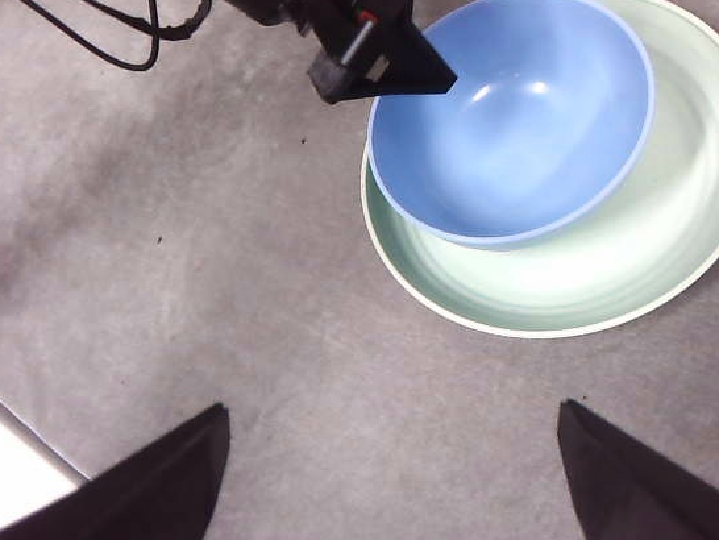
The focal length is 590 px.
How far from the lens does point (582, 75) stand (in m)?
0.314

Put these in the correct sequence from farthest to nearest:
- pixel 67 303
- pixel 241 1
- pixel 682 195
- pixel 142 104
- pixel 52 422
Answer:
pixel 142 104 > pixel 67 303 > pixel 52 422 > pixel 682 195 > pixel 241 1

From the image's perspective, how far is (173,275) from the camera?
0.406m

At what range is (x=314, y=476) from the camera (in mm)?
322

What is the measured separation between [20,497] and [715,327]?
0.420 meters

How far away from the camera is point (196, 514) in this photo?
0.107 metres

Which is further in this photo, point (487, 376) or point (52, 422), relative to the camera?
point (52, 422)

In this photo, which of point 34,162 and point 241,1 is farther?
point 34,162

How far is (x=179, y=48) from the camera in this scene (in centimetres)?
47.9

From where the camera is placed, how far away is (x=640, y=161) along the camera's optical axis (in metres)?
0.306

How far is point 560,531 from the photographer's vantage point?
0.875 ft

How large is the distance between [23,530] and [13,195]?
1.610 ft

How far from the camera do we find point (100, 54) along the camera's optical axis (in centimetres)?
50.6

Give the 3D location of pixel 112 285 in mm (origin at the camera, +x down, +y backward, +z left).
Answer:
(11, -425, 171)

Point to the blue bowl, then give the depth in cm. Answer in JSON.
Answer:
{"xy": [511, 115], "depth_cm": 34.4}

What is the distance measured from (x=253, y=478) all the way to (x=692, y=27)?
1.090 feet

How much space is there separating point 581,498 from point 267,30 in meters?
0.416

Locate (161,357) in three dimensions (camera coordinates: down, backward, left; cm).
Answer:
(5.6, -38.8, 12.6)

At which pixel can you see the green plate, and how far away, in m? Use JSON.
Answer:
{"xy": [681, 215], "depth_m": 0.288}
